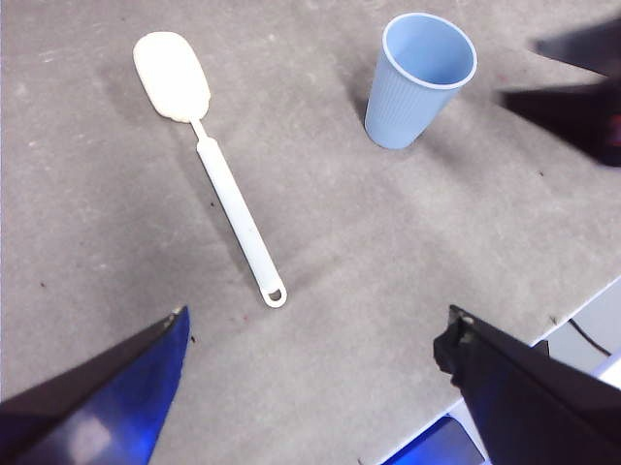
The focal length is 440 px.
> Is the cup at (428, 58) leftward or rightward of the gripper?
Easy: right.
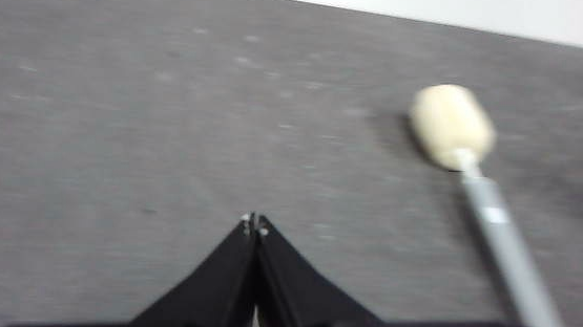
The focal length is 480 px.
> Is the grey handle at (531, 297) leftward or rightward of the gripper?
Easy: right.
